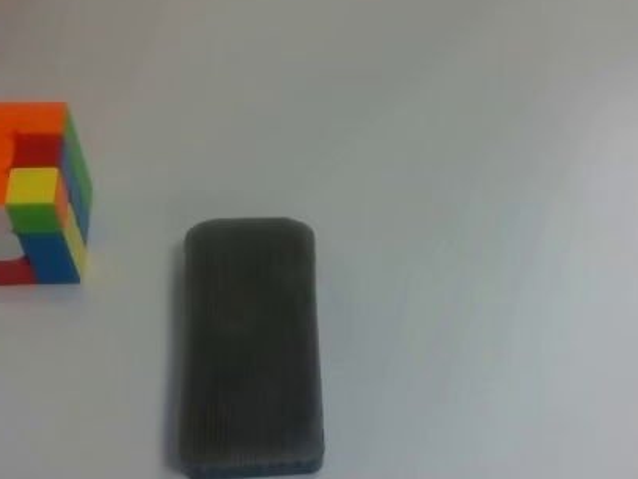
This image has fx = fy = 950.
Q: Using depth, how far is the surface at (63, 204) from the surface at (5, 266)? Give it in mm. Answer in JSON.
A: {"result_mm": 40}
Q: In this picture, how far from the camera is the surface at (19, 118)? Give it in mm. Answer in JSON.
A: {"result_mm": 420}
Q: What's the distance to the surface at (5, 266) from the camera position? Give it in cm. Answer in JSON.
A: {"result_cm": 42.4}
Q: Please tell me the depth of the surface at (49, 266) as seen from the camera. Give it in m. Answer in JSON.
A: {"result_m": 0.427}
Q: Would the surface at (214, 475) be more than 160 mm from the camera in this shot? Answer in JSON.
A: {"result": true}
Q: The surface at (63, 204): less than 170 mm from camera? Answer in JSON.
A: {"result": false}
